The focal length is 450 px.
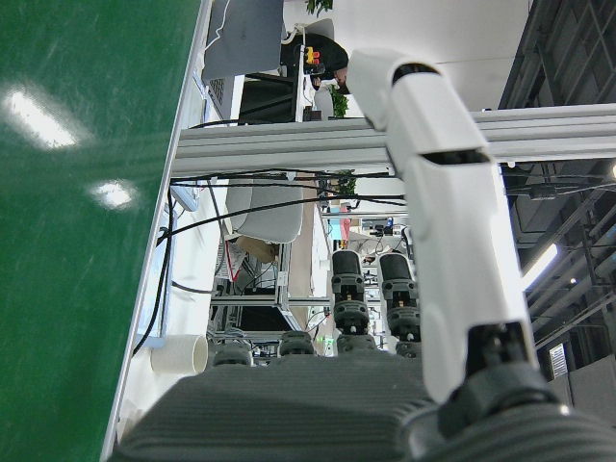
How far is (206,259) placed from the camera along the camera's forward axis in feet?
4.236

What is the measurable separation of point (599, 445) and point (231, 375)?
0.093 m

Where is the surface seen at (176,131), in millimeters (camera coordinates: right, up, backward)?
(-137, 106, -460)

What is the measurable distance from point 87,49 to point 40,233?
0.134 metres

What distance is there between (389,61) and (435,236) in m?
0.059

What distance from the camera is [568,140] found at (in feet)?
1.718

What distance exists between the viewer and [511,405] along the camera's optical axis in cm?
9.5

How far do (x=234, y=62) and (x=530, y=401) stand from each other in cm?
128.4

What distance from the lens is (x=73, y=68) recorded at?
289 mm

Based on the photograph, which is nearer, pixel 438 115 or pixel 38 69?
pixel 438 115

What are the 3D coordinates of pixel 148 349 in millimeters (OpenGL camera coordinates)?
(-329, -237, -914)

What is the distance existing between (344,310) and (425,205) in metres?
0.135

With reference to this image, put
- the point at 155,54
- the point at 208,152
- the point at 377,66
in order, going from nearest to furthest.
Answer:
1. the point at 377,66
2. the point at 155,54
3. the point at 208,152

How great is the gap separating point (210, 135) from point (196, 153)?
3.1 cm

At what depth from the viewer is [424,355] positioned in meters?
0.115

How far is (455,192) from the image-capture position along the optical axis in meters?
0.112

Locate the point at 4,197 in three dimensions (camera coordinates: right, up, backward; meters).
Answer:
(-0.159, 0.019, -0.232)

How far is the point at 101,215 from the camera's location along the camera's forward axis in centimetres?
32.0

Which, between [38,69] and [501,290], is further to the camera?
[38,69]

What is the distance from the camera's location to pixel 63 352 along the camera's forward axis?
0.908ft

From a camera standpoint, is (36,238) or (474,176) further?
(36,238)

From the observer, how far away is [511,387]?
0.096 metres

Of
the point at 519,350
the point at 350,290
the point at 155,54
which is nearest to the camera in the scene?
the point at 519,350
